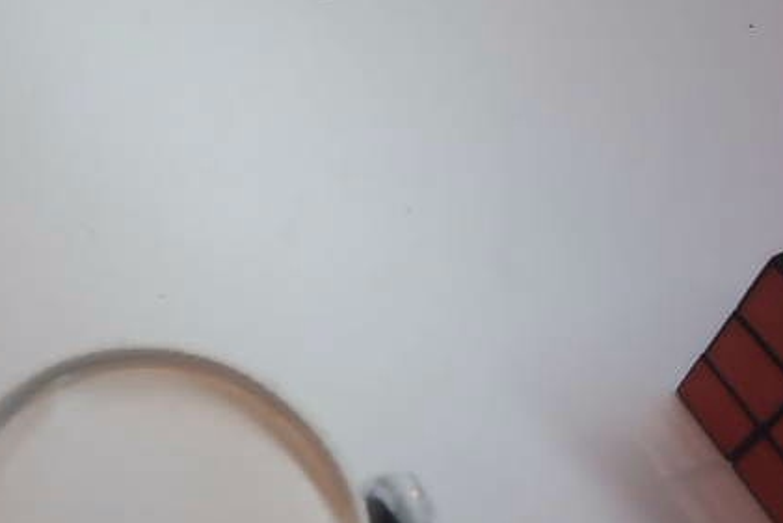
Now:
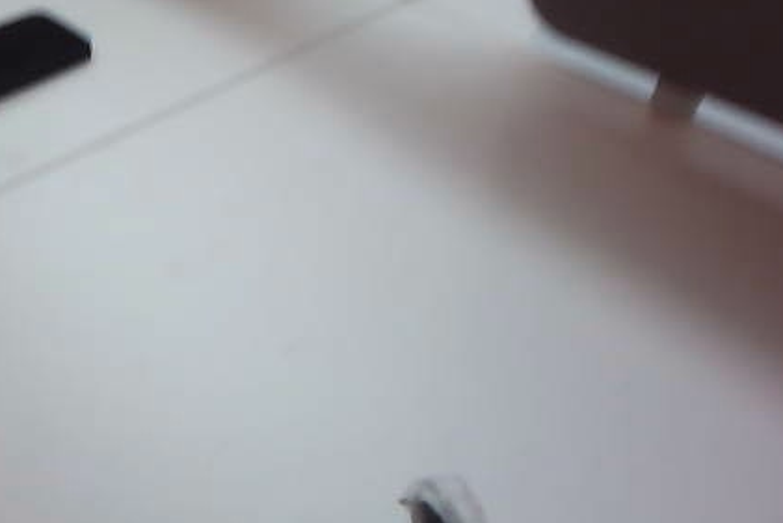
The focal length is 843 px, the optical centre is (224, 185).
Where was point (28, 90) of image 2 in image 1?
out of view
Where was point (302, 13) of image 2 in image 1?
out of view
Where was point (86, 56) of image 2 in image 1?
out of view
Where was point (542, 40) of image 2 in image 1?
out of view
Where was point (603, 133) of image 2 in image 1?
out of view
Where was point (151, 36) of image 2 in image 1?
out of view
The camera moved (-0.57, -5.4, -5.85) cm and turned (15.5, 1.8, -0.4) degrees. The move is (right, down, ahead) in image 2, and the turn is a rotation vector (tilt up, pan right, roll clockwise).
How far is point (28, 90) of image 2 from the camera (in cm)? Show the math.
Match in image 1: out of view, so can't triangulate
Depth by eye: about 55.5 cm
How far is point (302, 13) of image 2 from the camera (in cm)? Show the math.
Match in image 1: out of view, so can't triangulate
Depth by eye: about 60.7 cm
